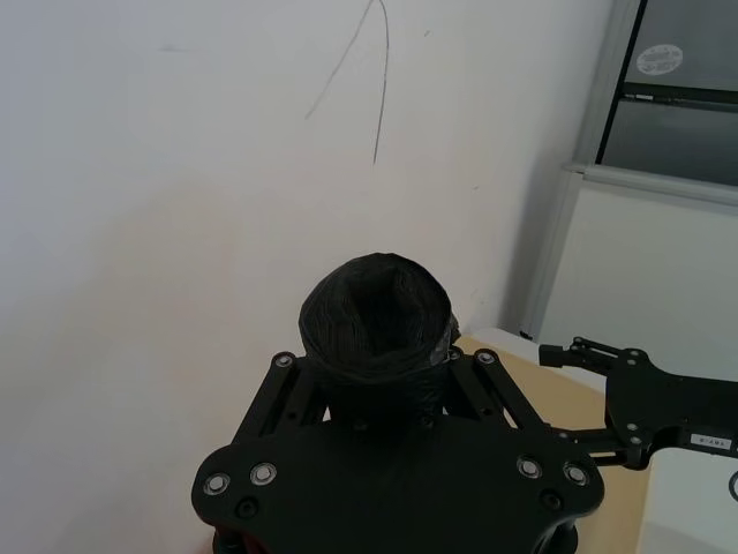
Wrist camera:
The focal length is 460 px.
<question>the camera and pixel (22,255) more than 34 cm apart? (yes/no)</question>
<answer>No</answer>
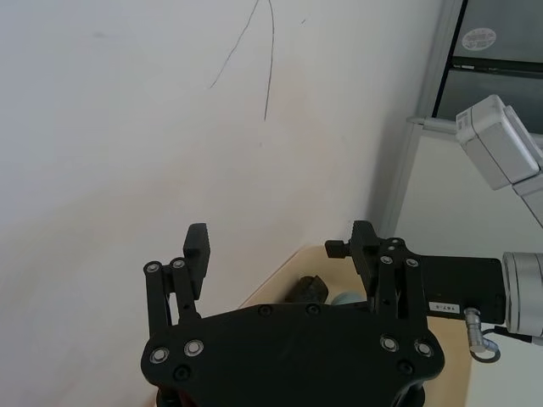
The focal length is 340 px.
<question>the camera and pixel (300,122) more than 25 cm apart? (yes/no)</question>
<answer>Yes</answer>
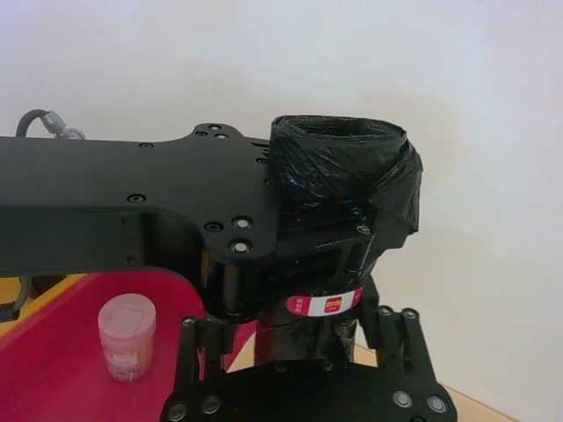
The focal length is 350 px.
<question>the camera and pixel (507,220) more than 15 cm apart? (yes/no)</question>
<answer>Yes</answer>
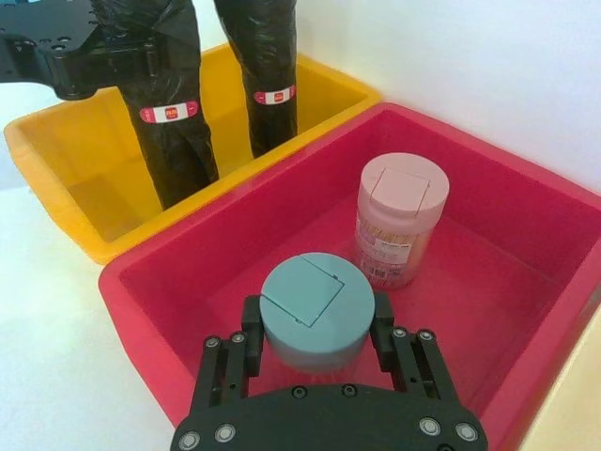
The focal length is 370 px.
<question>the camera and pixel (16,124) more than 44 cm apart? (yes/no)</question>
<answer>No</answer>
